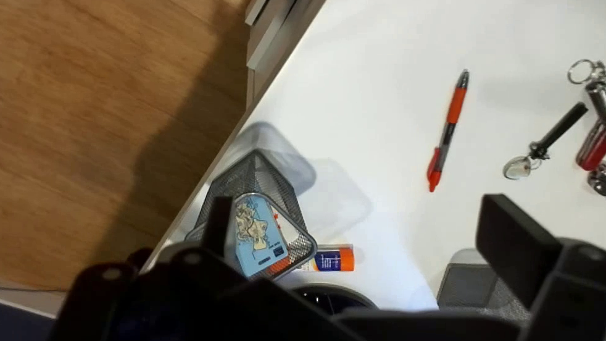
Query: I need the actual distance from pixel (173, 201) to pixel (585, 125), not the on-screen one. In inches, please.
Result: 45.9 in
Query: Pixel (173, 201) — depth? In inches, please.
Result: 55.7 in
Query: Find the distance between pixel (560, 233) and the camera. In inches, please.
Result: 22.7 in
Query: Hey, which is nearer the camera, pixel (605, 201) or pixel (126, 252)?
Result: pixel (605, 201)
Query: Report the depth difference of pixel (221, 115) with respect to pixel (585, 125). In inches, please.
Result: 30.4 in
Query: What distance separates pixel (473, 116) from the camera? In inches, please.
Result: 19.3 in
